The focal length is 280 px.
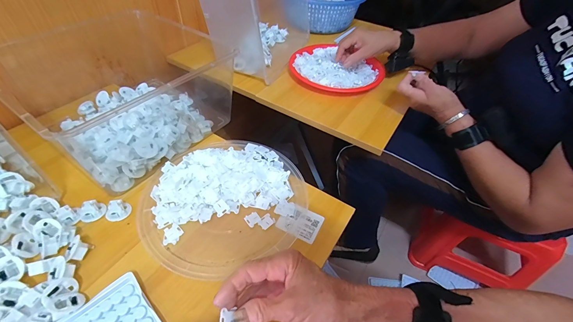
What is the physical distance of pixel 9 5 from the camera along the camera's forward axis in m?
0.42

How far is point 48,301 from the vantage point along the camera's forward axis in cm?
29.0

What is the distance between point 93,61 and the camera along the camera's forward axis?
55.6 centimetres

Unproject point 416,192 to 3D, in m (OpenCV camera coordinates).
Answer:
(0.287, 0.069, 0.610)

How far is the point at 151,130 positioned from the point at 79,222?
158 millimetres

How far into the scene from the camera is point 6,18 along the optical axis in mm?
421

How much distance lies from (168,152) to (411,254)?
75.4 cm

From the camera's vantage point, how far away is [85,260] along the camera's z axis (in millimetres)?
340

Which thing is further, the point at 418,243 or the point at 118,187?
the point at 418,243

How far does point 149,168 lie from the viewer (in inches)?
17.05

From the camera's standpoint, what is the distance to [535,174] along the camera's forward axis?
1.465 ft

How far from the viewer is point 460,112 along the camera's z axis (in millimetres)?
496

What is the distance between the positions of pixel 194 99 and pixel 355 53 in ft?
1.24

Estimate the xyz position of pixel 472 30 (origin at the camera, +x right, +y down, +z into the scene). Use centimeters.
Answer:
(41.1, -28.8, 60.9)

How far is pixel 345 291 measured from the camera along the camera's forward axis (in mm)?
256

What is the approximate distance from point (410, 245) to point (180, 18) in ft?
2.93

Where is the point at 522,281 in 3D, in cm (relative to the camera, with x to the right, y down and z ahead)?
(57.0, 29.1, 66.6)

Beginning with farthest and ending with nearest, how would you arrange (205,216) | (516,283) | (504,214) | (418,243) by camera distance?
(418,243), (516,283), (504,214), (205,216)

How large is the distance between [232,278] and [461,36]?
0.72 meters

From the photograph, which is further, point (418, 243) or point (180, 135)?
point (418, 243)

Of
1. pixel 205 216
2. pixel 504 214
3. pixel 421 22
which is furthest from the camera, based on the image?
pixel 421 22

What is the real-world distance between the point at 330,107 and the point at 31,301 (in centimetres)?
53.9

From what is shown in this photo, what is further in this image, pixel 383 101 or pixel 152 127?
pixel 383 101
